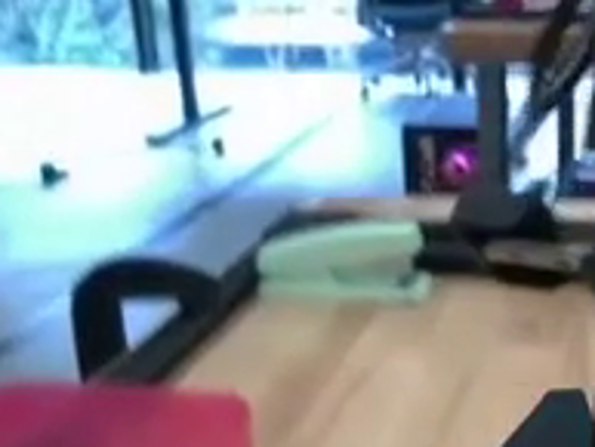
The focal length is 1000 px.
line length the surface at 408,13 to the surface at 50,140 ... 65.5 inches.
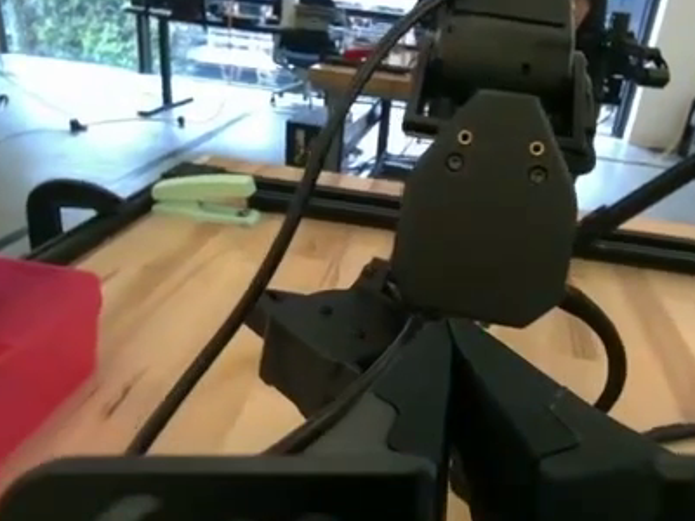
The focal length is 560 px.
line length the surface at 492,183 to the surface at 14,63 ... 214.7 inches.
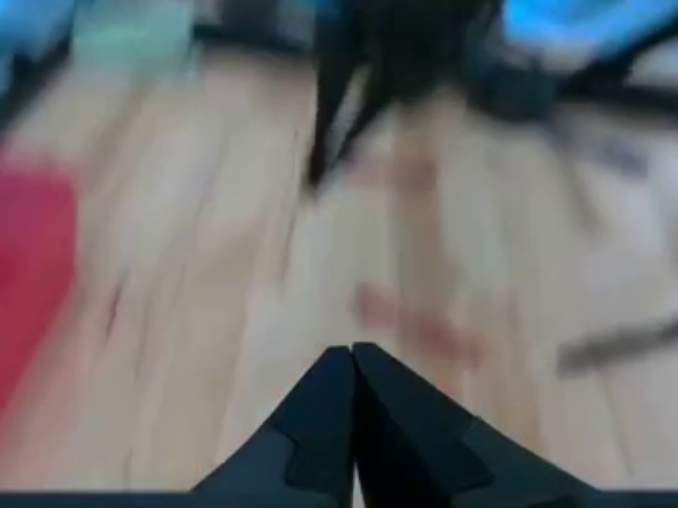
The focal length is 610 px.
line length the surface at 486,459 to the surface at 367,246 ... 15.0 inches.
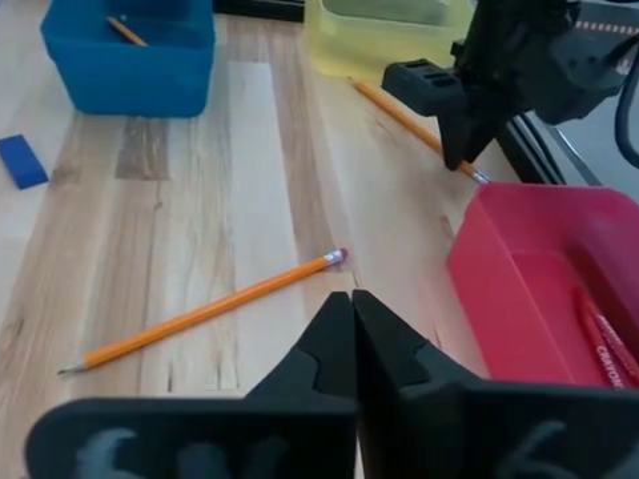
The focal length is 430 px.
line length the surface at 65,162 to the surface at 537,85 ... 13.6 inches.
